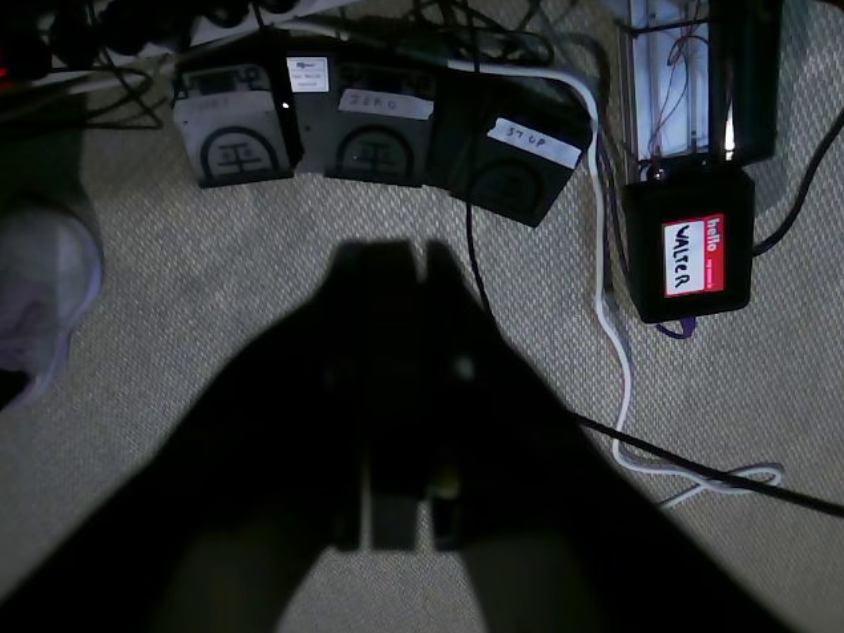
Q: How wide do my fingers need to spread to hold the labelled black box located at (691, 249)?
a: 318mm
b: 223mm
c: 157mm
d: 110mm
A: d: 110mm
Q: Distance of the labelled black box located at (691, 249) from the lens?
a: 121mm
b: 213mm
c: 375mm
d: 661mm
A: d: 661mm
